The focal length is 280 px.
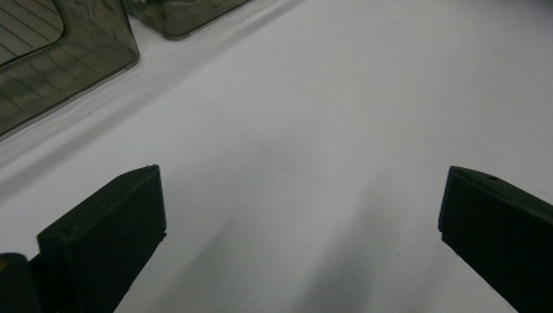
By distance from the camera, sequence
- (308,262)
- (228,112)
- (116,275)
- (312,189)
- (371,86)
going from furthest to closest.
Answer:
(371,86) > (228,112) > (312,189) > (308,262) > (116,275)

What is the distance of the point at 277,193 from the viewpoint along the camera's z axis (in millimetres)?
135

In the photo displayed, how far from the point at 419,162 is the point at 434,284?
64 millimetres

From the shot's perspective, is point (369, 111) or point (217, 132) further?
point (369, 111)

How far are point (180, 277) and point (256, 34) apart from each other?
17.1 cm

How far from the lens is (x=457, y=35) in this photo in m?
0.236

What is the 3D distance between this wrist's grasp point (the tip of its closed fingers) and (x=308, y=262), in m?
0.038

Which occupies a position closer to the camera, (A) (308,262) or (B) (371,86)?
(A) (308,262)

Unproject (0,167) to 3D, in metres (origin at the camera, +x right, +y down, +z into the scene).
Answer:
(-0.127, 0.005, 0.129)

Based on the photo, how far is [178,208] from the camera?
0.127m

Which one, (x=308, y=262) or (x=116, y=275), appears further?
(x=308, y=262)

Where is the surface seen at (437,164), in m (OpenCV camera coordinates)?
(0.088, 0.005, 0.155)

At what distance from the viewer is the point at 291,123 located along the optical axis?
0.531 ft

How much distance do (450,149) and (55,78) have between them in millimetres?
215

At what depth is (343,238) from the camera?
126mm

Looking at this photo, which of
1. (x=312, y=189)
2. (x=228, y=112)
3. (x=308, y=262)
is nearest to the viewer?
(x=308, y=262)

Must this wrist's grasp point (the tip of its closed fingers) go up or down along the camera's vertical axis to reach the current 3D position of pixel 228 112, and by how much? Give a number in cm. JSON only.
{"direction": "up", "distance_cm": 3.2}

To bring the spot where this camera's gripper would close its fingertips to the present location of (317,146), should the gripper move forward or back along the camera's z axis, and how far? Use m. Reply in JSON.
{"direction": "forward", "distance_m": 0.040}

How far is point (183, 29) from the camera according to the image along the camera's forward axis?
192 mm

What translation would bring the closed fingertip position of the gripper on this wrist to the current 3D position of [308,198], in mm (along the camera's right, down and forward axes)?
(6, 13, 22)

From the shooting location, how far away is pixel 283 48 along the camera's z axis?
0.662 feet

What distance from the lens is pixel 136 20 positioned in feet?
0.665

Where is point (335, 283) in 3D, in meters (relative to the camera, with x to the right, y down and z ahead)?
(0.024, 0.052, 0.115)

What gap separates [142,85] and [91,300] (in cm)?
13.7

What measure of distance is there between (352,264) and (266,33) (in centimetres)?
17.0

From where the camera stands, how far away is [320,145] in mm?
155

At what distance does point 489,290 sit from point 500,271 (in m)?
0.072
